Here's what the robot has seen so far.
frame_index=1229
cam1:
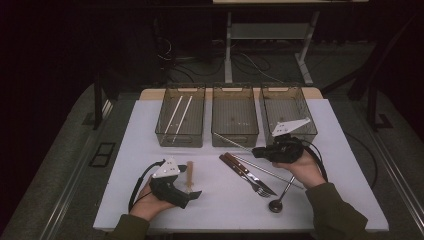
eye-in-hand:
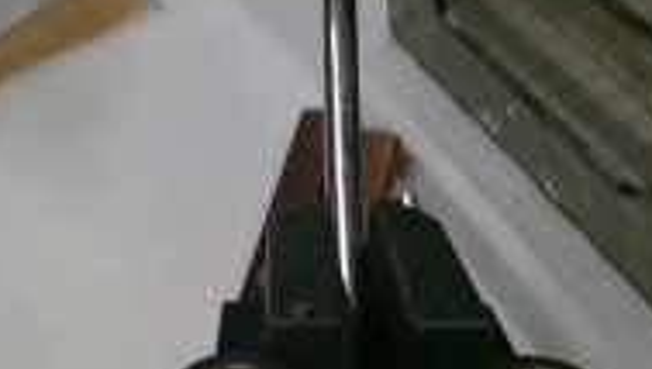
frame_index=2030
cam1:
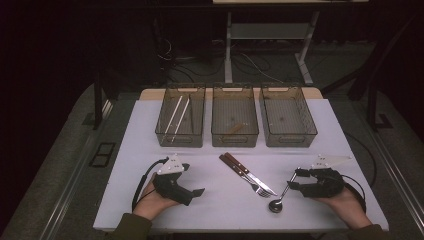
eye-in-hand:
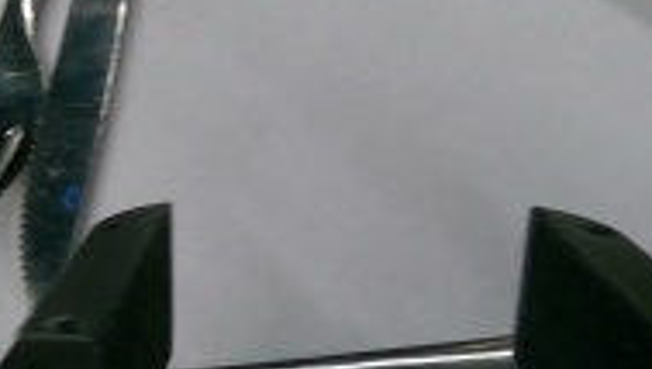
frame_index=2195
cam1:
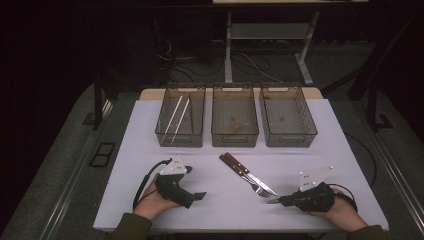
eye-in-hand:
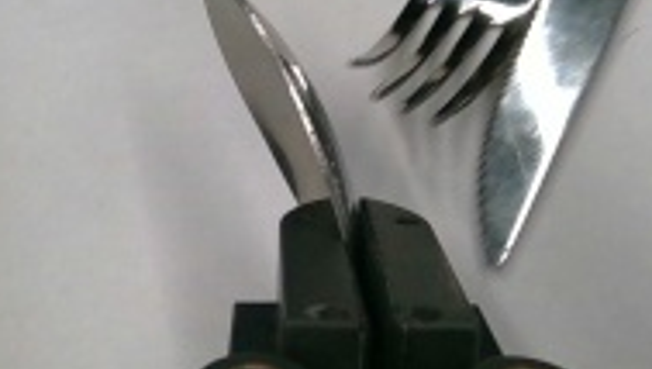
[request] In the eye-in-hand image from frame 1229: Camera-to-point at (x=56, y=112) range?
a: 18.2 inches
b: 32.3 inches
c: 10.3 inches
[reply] c: 10.3 inches
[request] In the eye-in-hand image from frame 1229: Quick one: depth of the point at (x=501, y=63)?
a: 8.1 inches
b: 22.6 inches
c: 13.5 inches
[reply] a: 8.1 inches
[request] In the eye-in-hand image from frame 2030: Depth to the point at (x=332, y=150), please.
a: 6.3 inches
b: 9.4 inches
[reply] a: 6.3 inches
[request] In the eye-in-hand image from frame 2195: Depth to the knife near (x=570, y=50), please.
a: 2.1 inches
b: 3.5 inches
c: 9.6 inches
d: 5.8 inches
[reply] d: 5.8 inches
